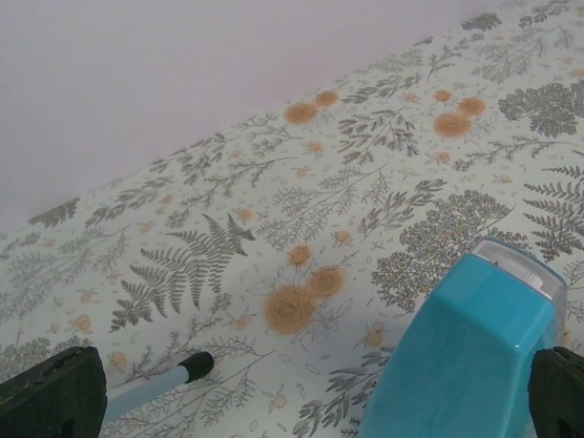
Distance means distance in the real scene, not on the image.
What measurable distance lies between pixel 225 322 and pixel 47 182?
27.1cm

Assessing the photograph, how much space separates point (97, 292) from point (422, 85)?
17.19 inches

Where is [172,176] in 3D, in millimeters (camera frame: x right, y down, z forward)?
(-137, -49, 530)

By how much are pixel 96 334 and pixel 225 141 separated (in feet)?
0.850

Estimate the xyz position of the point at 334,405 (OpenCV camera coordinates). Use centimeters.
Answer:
(3.2, 14.0, 34.2)

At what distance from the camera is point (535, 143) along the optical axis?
46.7cm

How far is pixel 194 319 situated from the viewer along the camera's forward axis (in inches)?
16.09

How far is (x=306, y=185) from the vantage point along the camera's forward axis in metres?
0.485

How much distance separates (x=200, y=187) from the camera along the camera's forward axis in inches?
20.11

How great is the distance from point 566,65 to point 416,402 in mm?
508

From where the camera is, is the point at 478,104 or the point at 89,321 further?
the point at 478,104

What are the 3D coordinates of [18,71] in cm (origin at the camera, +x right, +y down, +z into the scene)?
(-25.2, -13.5, 42.1)

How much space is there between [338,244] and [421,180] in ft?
0.374

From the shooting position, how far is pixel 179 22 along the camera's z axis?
456 millimetres

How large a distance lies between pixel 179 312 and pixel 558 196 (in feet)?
1.214

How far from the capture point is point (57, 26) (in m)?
0.411

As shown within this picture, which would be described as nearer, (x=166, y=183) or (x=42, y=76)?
(x=42, y=76)

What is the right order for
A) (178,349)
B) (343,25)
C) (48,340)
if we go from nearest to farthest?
(178,349)
(48,340)
(343,25)

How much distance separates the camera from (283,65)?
1.783 feet

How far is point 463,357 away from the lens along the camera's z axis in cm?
17.5

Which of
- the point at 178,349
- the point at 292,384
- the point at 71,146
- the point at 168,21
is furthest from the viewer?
the point at 71,146

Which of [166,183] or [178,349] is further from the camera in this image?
[166,183]

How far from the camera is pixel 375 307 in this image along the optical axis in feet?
1.265
